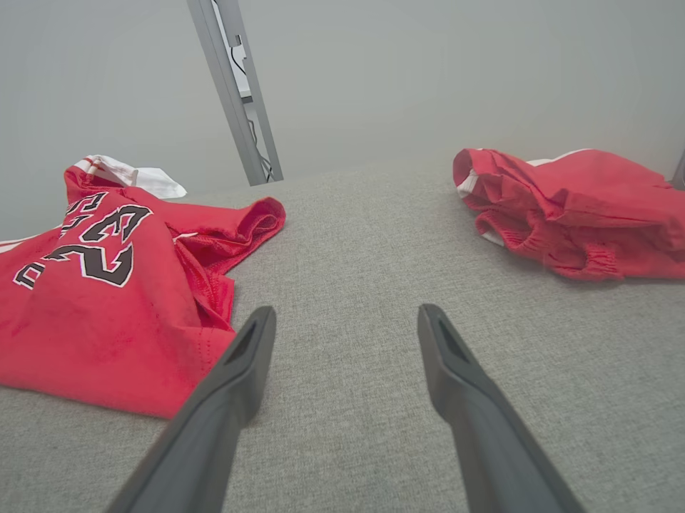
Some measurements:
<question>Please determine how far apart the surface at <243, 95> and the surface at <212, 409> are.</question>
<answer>The surface at <243, 95> and the surface at <212, 409> are 66.7 cm apart.</answer>
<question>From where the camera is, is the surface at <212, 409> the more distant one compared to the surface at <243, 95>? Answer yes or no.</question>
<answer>no</answer>
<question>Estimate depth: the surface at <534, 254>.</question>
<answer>The distance between the lens and the surface at <534, 254> is 21.1 cm.</answer>
